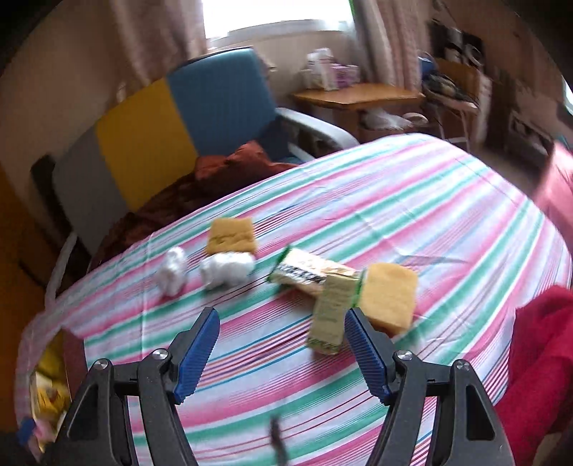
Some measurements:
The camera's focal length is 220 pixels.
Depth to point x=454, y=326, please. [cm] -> roughly 17.3cm
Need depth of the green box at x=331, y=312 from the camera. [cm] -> roughly 18.6cm
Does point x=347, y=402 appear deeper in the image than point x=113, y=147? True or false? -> false
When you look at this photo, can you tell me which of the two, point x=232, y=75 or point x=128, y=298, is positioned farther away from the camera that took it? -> point x=232, y=75
